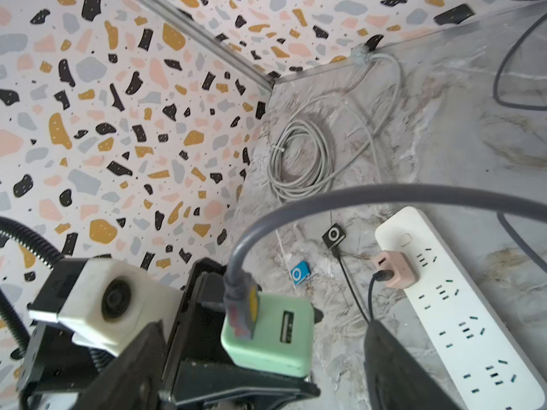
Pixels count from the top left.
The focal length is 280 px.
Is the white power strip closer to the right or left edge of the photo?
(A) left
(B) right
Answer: B
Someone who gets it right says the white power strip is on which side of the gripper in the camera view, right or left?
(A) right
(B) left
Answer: A
